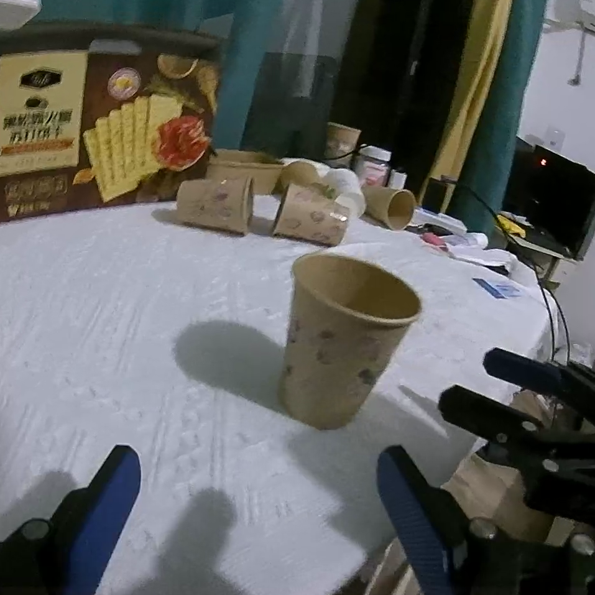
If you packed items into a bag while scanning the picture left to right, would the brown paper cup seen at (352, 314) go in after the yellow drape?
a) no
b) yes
a) no
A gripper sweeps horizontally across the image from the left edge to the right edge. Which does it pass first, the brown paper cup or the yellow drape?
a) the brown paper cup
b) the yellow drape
a) the brown paper cup
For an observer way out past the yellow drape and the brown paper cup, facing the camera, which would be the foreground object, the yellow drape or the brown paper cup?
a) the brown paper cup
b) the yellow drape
b) the yellow drape
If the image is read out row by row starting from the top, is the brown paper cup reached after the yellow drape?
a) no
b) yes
b) yes
